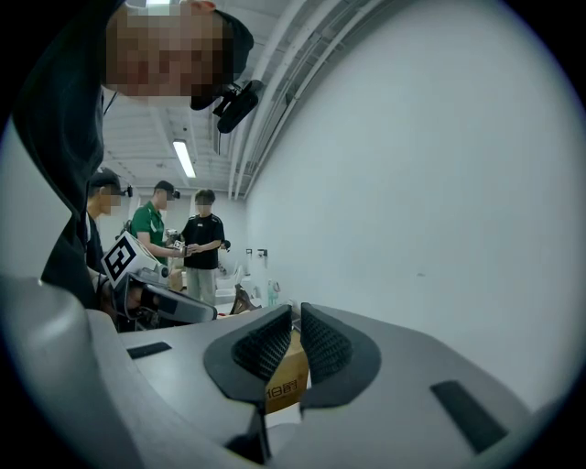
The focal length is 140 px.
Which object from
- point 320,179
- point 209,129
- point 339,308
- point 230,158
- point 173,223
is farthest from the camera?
point 173,223

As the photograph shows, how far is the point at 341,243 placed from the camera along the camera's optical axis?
2.302 feet

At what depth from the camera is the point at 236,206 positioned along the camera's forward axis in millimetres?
3689

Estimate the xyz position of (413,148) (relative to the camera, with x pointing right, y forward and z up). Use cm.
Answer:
(43.4, 36.9, 31.2)

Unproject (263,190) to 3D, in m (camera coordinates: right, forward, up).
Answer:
(-0.502, 2.143, 0.704)

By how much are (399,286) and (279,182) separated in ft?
4.804

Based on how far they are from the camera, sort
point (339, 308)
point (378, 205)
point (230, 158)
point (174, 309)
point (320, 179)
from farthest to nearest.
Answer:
point (230, 158) > point (320, 179) > point (339, 308) > point (378, 205) > point (174, 309)

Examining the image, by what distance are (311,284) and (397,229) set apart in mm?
660

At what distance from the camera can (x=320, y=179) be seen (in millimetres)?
873

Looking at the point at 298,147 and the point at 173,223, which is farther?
the point at 173,223

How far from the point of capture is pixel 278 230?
1488 millimetres

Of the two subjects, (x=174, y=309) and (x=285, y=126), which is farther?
(x=285, y=126)

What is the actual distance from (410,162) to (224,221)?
3865 millimetres

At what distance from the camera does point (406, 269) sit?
40.8 cm

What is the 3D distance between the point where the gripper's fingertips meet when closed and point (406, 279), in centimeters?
50.9

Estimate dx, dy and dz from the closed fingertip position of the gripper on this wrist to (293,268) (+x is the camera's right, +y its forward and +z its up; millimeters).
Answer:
(-3, 1068, -245)

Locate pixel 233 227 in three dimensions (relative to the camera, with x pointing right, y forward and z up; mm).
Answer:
(-1623, 3552, 173)

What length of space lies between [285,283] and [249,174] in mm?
2259

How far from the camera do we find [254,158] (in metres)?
2.135

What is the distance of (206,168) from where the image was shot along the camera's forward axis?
8.806 feet

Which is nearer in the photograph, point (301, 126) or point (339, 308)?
point (339, 308)

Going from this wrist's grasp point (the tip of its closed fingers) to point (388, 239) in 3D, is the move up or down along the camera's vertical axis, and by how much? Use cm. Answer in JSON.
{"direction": "up", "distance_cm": 3.2}

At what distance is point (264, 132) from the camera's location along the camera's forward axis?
1.597 metres

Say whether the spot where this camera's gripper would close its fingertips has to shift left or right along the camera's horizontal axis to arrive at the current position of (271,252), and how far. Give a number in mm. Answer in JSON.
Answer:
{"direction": "left", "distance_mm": 275}

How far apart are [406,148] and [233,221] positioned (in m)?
3.808

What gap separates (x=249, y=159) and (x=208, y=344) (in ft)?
8.559

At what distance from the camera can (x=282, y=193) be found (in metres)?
1.449
